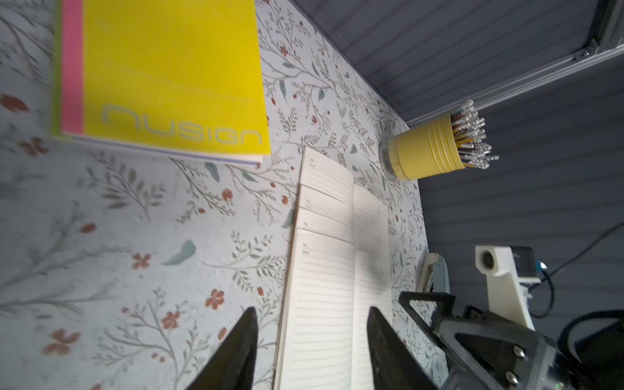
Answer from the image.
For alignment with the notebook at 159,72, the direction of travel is left.
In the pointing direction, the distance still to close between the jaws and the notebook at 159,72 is 13.8 cm.
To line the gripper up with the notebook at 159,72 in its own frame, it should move 12.4 cm left and 9.1 cm up.
